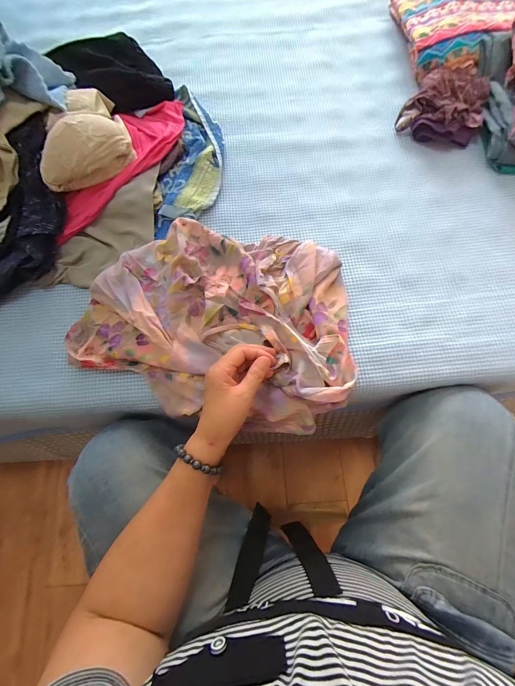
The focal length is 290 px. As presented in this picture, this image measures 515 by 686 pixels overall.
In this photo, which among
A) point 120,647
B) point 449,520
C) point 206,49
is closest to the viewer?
point 120,647

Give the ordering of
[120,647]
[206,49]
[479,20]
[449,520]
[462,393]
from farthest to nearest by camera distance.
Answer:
[206,49] → [479,20] → [462,393] → [449,520] → [120,647]

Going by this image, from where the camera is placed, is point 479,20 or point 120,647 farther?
point 479,20

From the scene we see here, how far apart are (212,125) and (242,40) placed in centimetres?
24.7

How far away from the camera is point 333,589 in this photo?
336mm

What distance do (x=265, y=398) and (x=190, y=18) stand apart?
78.4cm

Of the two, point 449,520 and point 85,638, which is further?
point 449,520

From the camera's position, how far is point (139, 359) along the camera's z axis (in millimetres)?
382

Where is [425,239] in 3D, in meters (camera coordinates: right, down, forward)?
(0.262, -0.163, 0.455)

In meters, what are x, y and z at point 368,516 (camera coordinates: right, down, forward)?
(0.166, 0.260, 0.436)

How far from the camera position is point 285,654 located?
220 mm

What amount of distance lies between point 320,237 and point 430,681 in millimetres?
482

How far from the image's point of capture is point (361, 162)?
1.639 feet

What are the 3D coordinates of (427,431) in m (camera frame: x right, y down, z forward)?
(0.236, 0.123, 0.403)

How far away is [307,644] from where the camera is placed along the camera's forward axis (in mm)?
221

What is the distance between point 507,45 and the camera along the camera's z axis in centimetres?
46.0

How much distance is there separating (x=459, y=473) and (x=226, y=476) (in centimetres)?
61.1

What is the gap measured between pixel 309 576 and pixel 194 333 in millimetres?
335

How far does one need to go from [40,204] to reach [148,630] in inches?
20.93

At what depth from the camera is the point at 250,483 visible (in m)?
0.82

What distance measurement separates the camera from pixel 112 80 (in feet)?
1.59

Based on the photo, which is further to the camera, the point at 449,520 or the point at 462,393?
the point at 462,393

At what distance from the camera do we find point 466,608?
329mm
